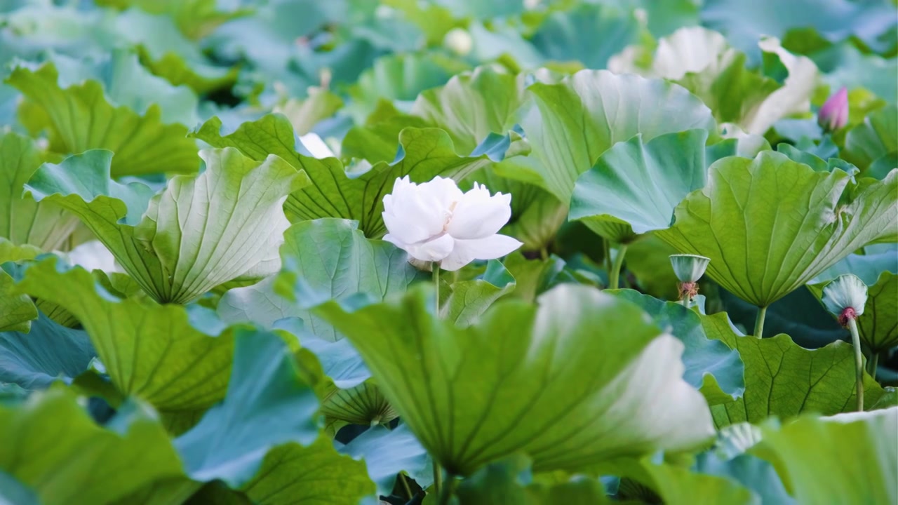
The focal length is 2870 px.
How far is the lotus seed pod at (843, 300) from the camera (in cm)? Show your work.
Edge pixels: (827, 310), (866, 285)
True span ≈ 6.9 cm
Span in pixels = √((866 - 827)² + (310 - 285)²) = 46 px
Depth = focal length × true span / span in pixels = 2870 × 6.9 / 46 = 430.5 cm
